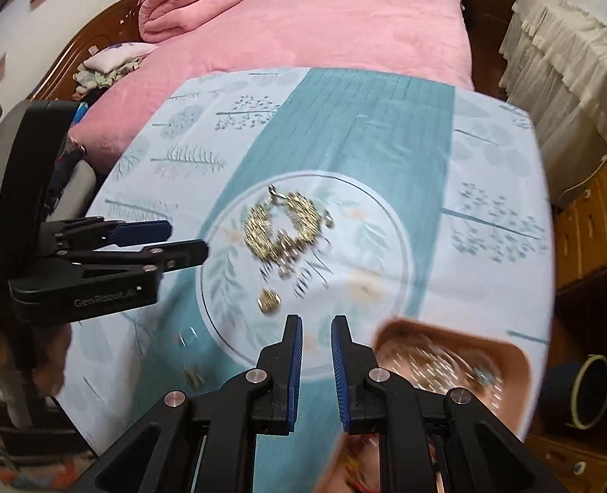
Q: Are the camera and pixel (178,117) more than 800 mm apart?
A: nope
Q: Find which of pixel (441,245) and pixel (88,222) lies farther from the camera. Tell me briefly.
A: Pixel (441,245), I'd say.
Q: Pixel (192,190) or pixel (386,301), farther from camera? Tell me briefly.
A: Farther: pixel (192,190)
